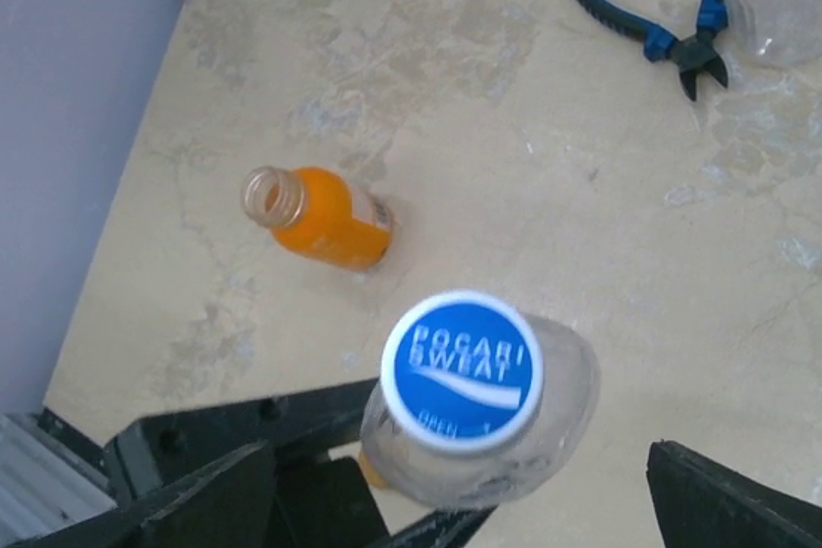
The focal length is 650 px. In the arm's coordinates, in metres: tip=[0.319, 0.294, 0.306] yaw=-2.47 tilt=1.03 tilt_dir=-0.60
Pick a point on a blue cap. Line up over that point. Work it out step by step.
Blue cap: at (461, 369)
Where the gripper would land: (483, 462)
Gap right in the image ≈ 0.016 m (measured parallel to the ground, though from here the point appears left of the landing spot)
Gap up in the image ≈ 0.017 m
Image right, in the arm's axes = (cos(yaw), sin(yaw)) = (cos(-2.47), sin(-2.47)) = (-0.783, -0.622)
Image up, in the arm's axes = (-sin(yaw), cos(yaw)) = (0.622, -0.783)
Move = gap right × image right + gap up × image up = 0.016 × (-0.783, -0.622) + 0.017 × (0.622, -0.783) = (-0.002, -0.023) m
New position = tip + move = (0.319, 0.294) + (-0.002, -0.023) = (0.317, 0.271) m
Length of the move = √((-0.002)² + (-0.023)²) = 0.023 m
Already lined up (within 0.02 m)? 0.023 ≥ 0.02, so no
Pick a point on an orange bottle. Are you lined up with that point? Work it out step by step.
Orange bottle: at (327, 218)
Where the gripper would land: (483, 462)
Gap right in the image ≈ -0.198 m
Gap up in the image ≈ 0.156 m
Image right, in the arm's axes = (cos(yaw), sin(yaw)) = (cos(-2.47), sin(-2.47)) = (-0.783, -0.622)
Image up, in the arm's axes = (-sin(yaw), cos(yaw)) = (0.622, -0.783)
Move = gap right × image right + gap up × image up = -0.198 × (-0.783, -0.622) + 0.156 × (0.622, -0.783) = (0.252, 0.001) m
New position = tip + move = (0.319, 0.294) + (0.252, 0.001) = (0.571, 0.295) m
Length of the move = √(0.252² + 0.001²) = 0.252 m
Lined up (within 0.02 m)? 0.252 ≥ 0.02, so no
